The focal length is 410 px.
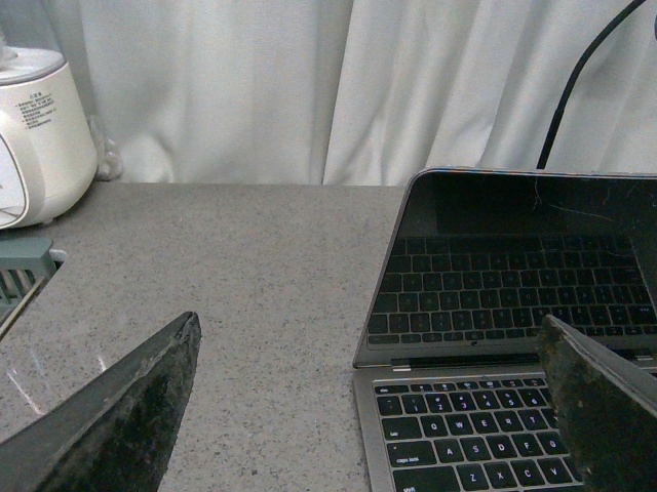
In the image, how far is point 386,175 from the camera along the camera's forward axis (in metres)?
0.675

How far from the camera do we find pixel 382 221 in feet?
1.855

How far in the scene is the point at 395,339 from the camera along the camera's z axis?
1.009 feet

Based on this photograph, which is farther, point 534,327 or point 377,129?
point 377,129

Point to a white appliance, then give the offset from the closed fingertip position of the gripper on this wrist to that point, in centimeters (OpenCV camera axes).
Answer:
(36, 134), offset (-32.7, -14.6, 33.7)

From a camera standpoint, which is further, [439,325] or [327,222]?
[327,222]

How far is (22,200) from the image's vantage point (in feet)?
1.459

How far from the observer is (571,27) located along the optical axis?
0.554m

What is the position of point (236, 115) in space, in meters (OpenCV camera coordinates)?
(-0.129, -0.192, 0.572)

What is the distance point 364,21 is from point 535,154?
355 millimetres

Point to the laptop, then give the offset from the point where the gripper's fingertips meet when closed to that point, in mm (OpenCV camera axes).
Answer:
(493,339), offset (121, 52, 224)

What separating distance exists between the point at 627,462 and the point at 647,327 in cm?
33.8

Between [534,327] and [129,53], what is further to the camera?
[129,53]

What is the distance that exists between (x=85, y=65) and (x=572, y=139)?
0.736 m

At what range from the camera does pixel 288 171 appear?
2.080 feet

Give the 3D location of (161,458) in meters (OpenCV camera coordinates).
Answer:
(-0.033, 0.041, 0.081)

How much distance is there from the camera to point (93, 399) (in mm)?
67

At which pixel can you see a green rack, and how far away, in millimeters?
(21, 271), 458 millimeters

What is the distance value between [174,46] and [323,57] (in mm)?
204

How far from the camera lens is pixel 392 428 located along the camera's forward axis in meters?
0.297
